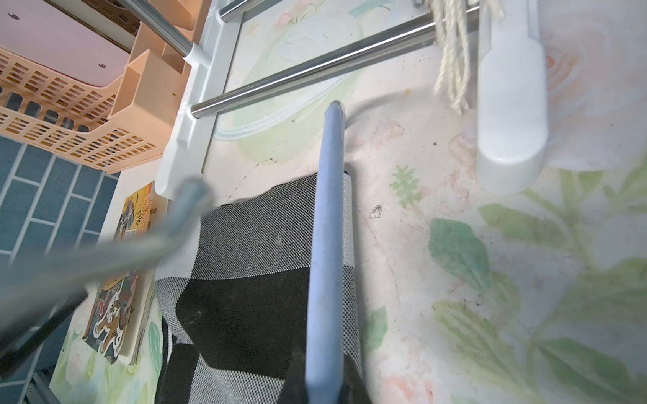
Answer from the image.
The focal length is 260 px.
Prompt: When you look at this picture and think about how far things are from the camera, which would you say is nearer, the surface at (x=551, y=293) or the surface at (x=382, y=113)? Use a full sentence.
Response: Comparing the surface at (x=551, y=293) with the surface at (x=382, y=113), the nearer to the camera is the surface at (x=551, y=293).

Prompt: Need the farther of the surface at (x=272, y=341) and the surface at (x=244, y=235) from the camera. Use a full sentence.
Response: Out of the surface at (x=272, y=341) and the surface at (x=244, y=235), the one further from the camera is the surface at (x=244, y=235).

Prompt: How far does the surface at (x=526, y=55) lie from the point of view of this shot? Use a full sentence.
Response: The surface at (x=526, y=55) appears at a camera distance of 15.4 centimeters.

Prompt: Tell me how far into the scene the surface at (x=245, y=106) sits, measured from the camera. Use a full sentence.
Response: Along the camera's viewing axis, the surface at (x=245, y=106) is 36.3 centimeters out.

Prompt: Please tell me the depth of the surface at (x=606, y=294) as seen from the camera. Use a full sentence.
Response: Relative to the camera, the surface at (x=606, y=294) sits at a depth of 13.6 centimeters.

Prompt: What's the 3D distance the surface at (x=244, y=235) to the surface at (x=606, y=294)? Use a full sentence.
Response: The distance from the surface at (x=244, y=235) to the surface at (x=606, y=294) is 25.8 centimeters.

